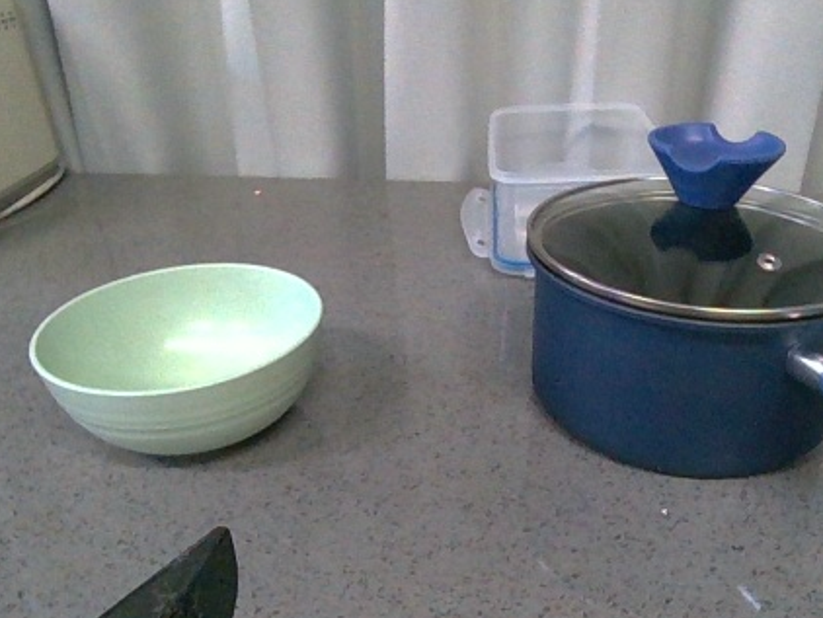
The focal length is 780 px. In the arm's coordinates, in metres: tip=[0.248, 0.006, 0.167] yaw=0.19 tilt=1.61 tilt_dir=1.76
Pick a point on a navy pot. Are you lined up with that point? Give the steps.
Navy pot: at (691, 357)
Going straight down, the gripper lands: below the image
Offset right in the image ≈ 0.077 m
Offset up in the image ≈ 0.209 m
Image right, in the arm's axes = (cos(yaw), sin(yaw)) = (cos(0.19), sin(0.19)) = (0.982, 0.189)
Image up, in the arm's axes = (-sin(yaw), cos(yaw)) = (-0.189, 0.982)
Move = offset right * image right + offset up * image up = 0.077 * (0.982, 0.189) + 0.209 * (-0.189, 0.982) = (0.036, 0.220) m
New position = tip + move = (0.248, 0.006) + (0.036, 0.220) = (0.284, 0.226) m
Length of the move = sqrt(0.036^2 + 0.220^2) = 0.223 m
Lined up (within 0.02 m)? 0.223 >= 0.02, so no
